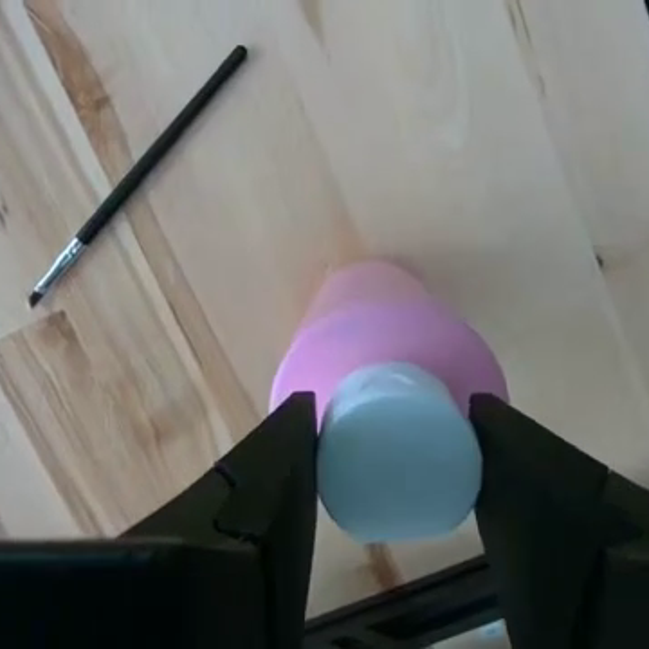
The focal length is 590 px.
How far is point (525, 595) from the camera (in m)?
0.077
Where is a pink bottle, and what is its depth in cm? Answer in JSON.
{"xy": [386, 370], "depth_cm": 10.3}
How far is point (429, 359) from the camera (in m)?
0.117
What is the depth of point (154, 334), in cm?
25.8
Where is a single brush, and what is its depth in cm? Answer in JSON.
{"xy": [136, 175], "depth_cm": 24.5}
